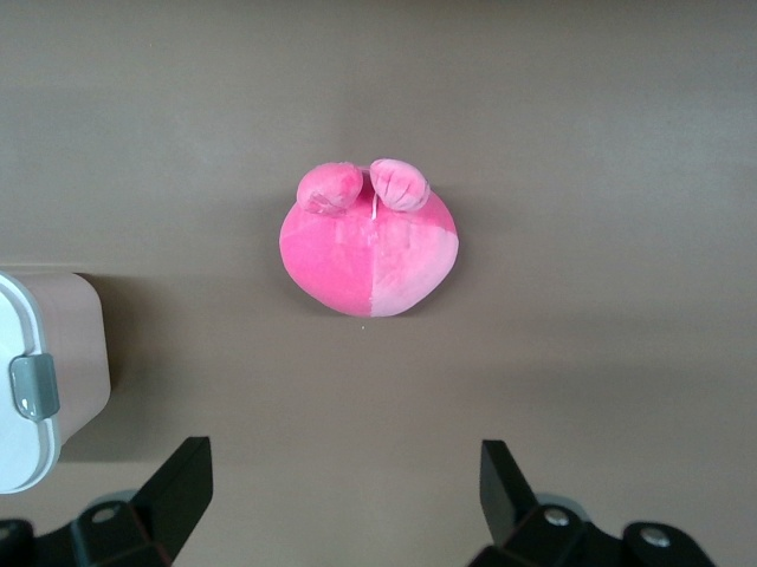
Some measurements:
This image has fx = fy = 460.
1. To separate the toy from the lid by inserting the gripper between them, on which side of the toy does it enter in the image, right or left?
Left
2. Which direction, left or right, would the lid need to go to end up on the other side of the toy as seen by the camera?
Right
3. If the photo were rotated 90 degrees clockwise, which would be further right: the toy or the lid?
The toy
